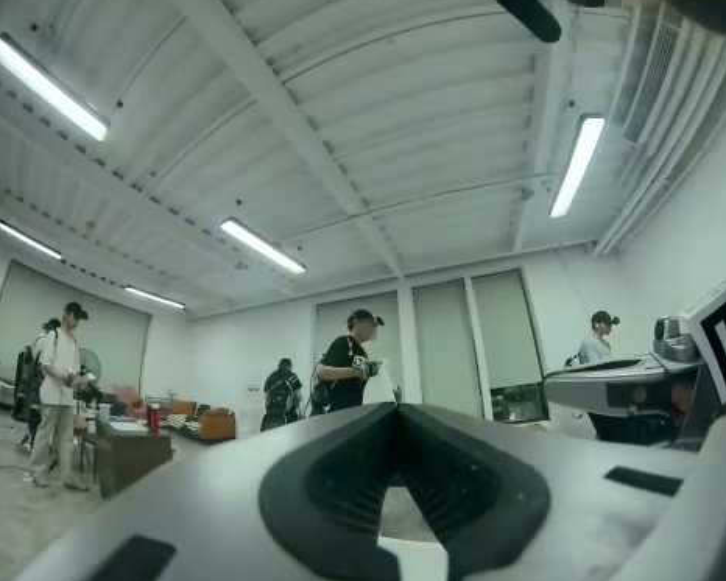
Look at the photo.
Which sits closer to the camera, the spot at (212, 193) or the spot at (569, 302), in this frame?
The spot at (212, 193)
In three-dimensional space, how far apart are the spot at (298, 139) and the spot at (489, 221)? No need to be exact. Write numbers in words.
Two hundred thirty-nine centimetres
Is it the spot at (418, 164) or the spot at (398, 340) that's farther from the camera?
The spot at (398, 340)
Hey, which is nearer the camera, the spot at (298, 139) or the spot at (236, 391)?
The spot at (298, 139)
